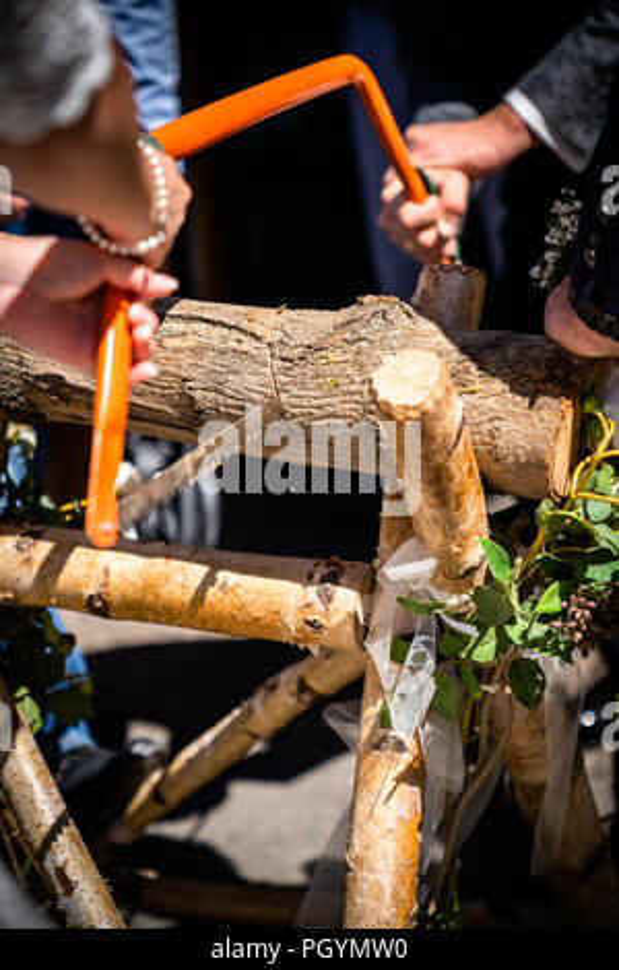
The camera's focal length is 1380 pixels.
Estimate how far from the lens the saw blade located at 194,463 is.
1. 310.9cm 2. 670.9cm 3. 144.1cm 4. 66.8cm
3.
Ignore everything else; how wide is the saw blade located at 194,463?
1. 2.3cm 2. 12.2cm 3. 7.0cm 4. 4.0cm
1.
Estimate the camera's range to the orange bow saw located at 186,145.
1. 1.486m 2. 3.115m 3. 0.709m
1.
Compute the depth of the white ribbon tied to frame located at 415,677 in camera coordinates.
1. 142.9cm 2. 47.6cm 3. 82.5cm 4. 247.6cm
1.
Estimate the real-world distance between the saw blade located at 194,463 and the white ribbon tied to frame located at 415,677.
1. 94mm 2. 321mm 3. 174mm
2.
